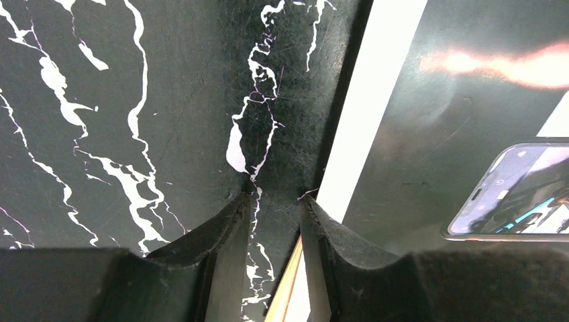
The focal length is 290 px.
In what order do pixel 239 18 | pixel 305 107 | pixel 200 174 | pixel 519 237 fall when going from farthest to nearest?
pixel 519 237, pixel 200 174, pixel 305 107, pixel 239 18

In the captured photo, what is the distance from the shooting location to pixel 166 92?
11.2 cm

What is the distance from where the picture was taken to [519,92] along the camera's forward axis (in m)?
0.107

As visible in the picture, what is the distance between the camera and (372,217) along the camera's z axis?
0.151 meters

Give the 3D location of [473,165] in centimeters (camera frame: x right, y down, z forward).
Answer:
(8.7, 0.1, 12.9)

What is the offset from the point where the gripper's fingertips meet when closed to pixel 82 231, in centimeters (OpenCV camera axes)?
(-11.3, 2.2, 1.8)

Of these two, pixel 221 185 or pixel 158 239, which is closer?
pixel 221 185

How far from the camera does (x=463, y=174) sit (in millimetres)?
132

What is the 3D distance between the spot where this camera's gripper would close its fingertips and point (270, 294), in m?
0.101

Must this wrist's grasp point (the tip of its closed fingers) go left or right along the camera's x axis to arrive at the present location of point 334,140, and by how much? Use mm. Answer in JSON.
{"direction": "right", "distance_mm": 26}

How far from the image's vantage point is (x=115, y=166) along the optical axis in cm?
13.6

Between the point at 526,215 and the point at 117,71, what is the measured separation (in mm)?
203

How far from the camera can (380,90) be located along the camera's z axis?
0.356 ft

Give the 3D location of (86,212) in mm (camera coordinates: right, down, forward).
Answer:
(-105, 26, 157)

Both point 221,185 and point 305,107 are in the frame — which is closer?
point 305,107

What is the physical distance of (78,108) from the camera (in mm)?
117

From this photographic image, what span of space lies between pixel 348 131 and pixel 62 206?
0.154 metres

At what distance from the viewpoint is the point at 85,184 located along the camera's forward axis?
0.472ft

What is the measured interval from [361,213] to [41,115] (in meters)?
0.152

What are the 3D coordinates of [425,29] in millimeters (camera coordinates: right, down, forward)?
(48, -44, 94)

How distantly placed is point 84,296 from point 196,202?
0.405ft

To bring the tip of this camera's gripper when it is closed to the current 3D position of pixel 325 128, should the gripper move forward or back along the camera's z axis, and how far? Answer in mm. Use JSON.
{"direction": "back", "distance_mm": 27}

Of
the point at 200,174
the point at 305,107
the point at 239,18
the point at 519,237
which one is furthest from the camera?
the point at 519,237

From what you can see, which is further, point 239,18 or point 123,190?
point 123,190

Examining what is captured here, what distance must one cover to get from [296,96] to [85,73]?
0.263 ft

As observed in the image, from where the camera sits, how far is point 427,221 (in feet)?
0.499

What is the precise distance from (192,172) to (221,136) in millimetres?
26
